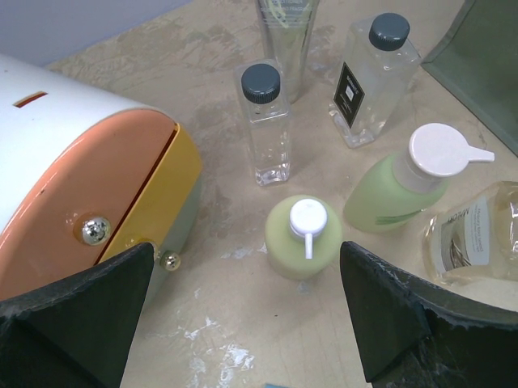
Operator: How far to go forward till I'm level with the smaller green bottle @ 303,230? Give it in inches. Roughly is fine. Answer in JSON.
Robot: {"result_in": 3}
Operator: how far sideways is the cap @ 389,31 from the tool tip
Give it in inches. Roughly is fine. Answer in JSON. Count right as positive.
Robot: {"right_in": 5}
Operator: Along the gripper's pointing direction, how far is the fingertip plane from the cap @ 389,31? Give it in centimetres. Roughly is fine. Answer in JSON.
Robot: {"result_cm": 23}
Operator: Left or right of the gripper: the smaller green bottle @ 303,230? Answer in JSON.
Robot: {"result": "right"}
